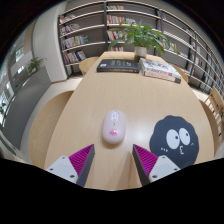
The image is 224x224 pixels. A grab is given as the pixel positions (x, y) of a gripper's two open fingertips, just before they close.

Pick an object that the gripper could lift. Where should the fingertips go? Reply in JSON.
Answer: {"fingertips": [[99, 127], [129, 127]]}

